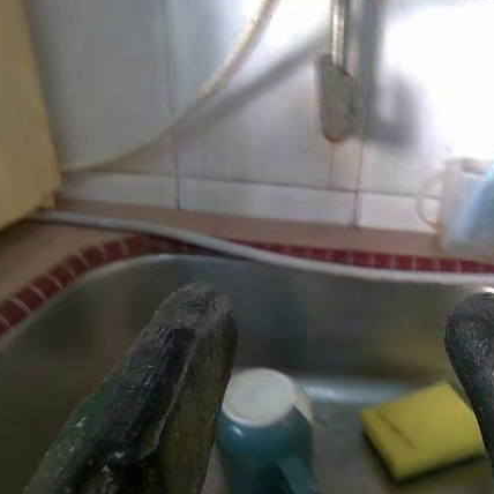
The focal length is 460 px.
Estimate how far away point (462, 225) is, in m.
0.414
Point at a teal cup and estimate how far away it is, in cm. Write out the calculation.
Position in the image: (267, 441)
Opposite edges: (220, 453), (312, 447)
Apparent size = √((312 − 220)² + (453 − 447)²) = 92 px
Actual size ≈ 6.7 cm
Depth = focal length × actual size / apparent size = 460 × 6.7 / 92 = 33.5 cm
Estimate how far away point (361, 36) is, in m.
0.413
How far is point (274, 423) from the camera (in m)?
0.327
